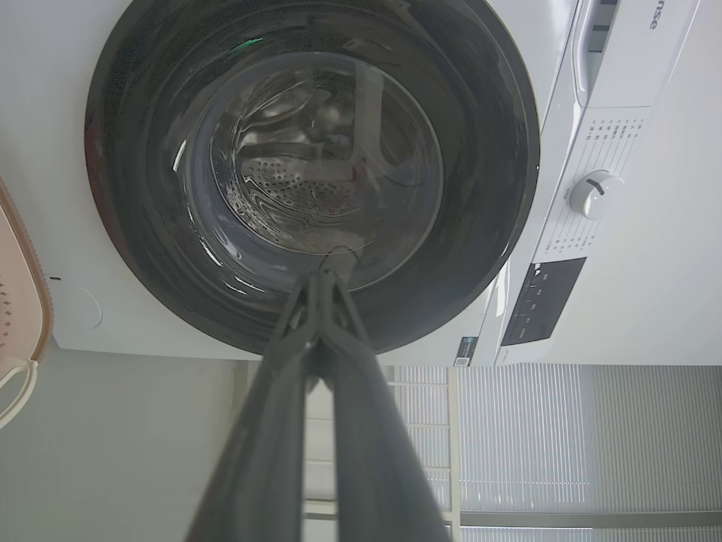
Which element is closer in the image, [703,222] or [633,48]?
[633,48]

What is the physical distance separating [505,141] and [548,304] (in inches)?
11.51

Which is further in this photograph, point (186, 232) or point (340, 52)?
point (186, 232)

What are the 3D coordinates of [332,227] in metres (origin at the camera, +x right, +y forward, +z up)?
(-0.041, 0.522, 0.062)

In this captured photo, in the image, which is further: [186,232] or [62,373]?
[62,373]

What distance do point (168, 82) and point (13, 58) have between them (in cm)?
18.4

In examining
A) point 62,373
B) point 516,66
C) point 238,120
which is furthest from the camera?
point 62,373

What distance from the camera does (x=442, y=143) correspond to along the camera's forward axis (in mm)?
423

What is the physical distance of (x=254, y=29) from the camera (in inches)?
13.14

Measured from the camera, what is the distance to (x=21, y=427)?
0.55m

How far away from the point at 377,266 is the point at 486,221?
0.494 ft

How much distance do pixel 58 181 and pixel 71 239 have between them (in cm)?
8.7

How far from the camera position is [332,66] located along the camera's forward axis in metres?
0.39

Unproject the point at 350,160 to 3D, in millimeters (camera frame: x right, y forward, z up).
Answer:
(-14, 469, 141)

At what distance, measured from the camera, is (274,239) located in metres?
0.54

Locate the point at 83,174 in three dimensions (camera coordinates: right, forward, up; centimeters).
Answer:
(-34.2, 41.6, 12.0)

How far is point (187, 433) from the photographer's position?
117.2 cm

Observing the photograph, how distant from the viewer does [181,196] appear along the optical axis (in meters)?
0.43

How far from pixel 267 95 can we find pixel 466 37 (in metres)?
0.22

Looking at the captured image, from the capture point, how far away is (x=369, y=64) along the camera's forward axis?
1.266 feet

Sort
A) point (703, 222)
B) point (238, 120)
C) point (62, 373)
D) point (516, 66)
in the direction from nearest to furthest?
point (516, 66), point (238, 120), point (703, 222), point (62, 373)

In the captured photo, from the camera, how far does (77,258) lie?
48.5 cm

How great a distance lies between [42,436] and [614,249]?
0.98 metres
